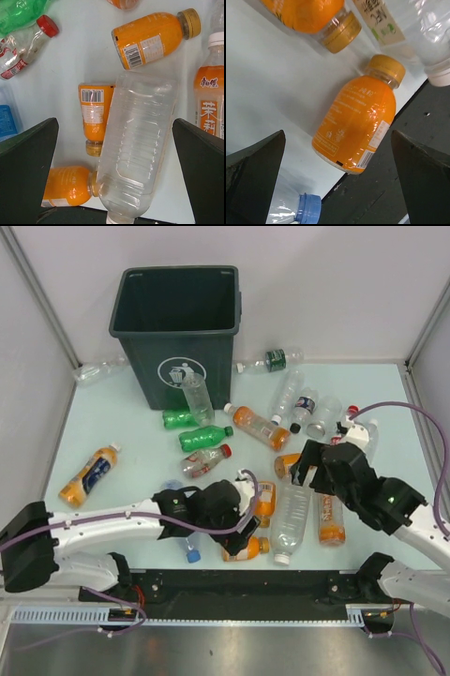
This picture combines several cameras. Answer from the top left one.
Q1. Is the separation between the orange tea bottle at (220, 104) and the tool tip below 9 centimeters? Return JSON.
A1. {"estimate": false}

